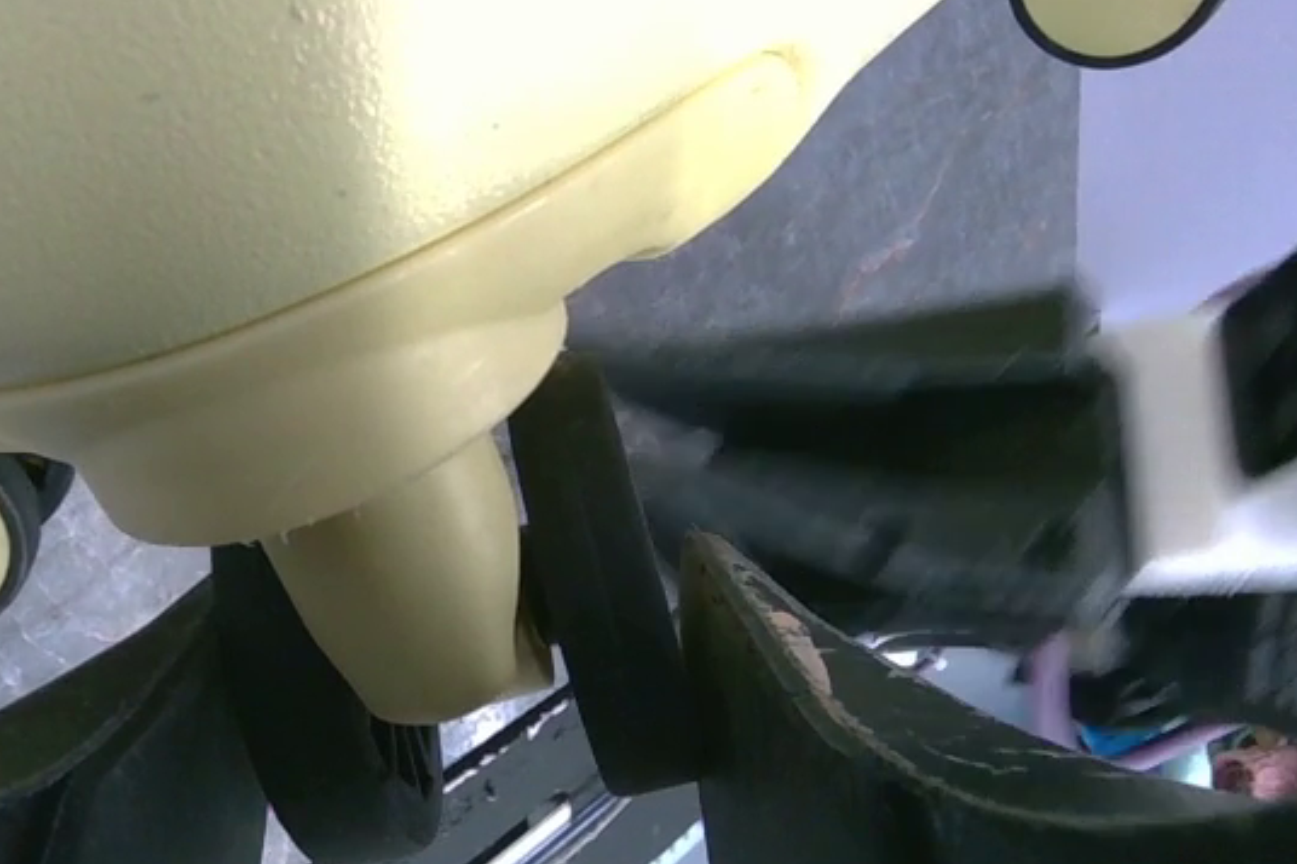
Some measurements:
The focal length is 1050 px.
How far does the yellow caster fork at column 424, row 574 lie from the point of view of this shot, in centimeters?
Somewhere near 10.6 centimeters.

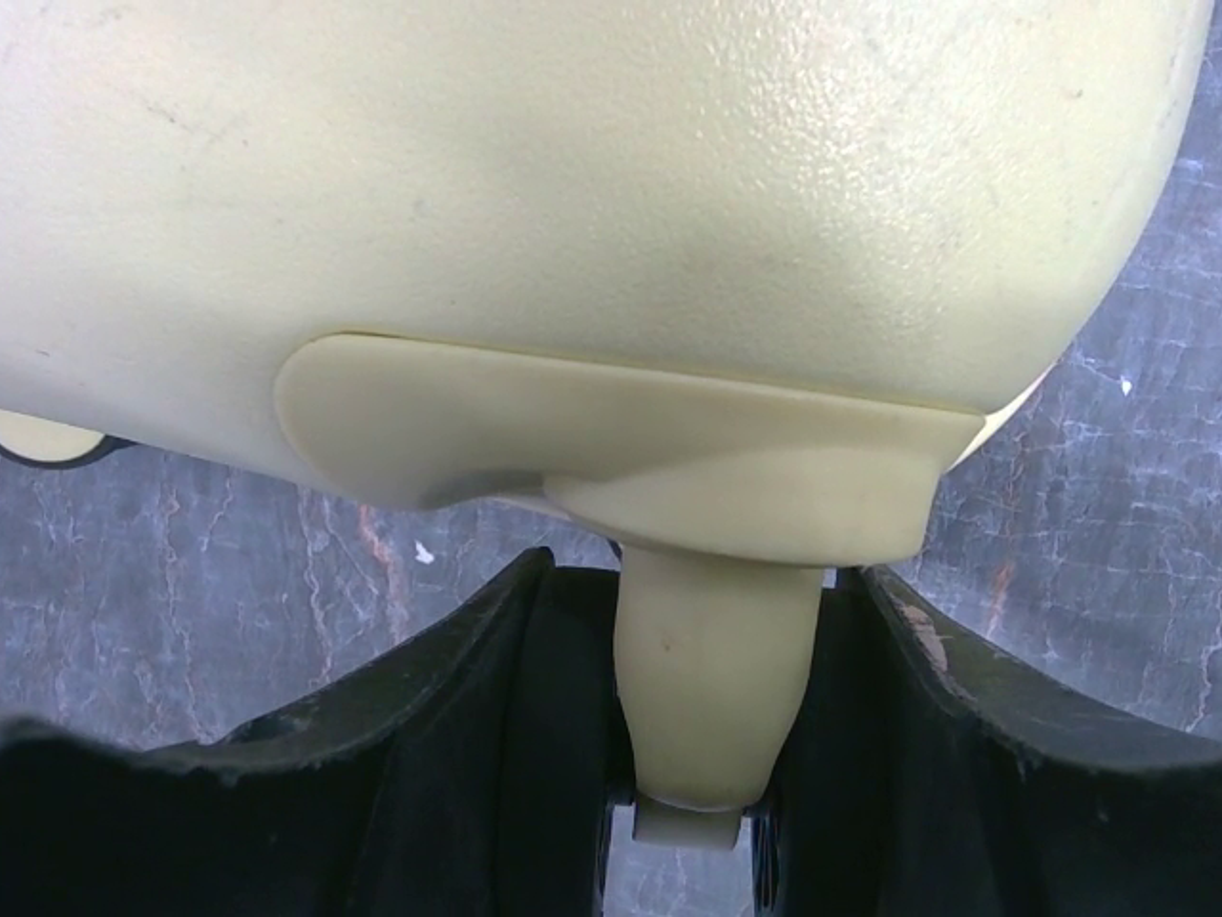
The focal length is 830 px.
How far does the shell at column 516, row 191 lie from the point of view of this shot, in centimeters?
Somewhere near 8.5 centimeters.

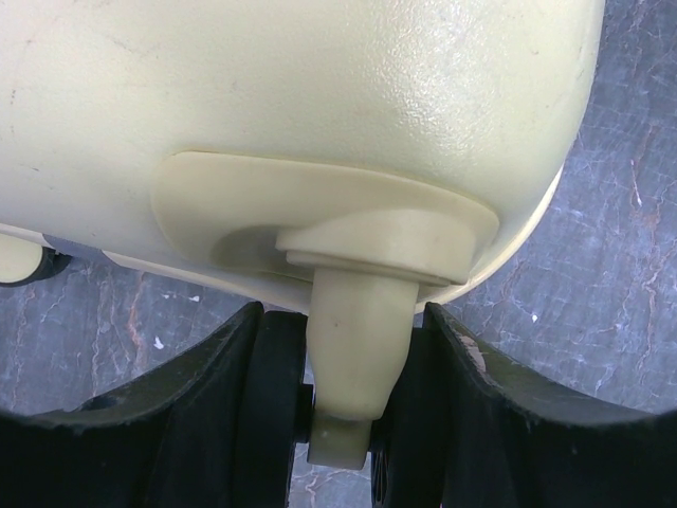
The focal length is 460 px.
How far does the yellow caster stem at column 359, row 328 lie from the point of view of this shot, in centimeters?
Somewhere near 10.5 centimeters.

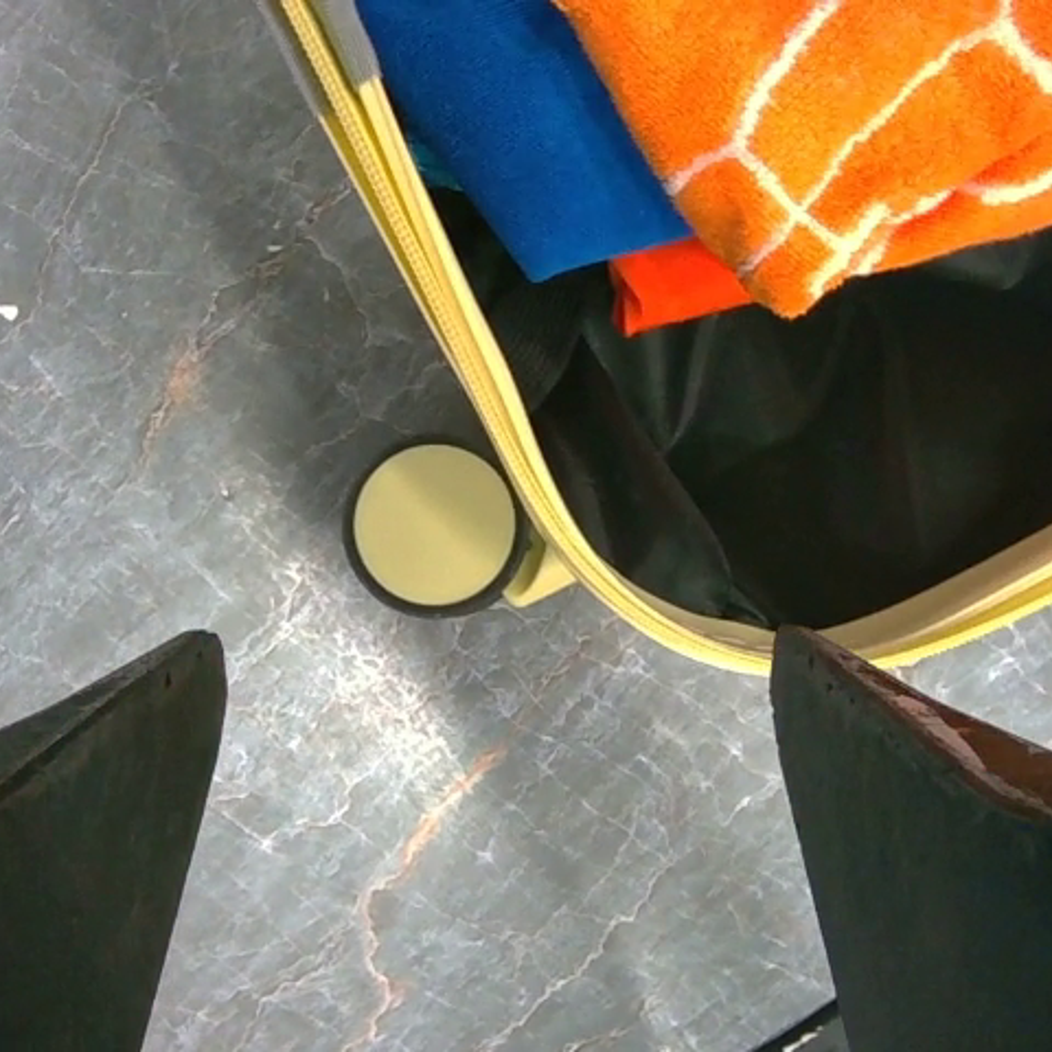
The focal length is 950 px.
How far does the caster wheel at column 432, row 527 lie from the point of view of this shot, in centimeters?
Somewhere near 27.2 centimeters.

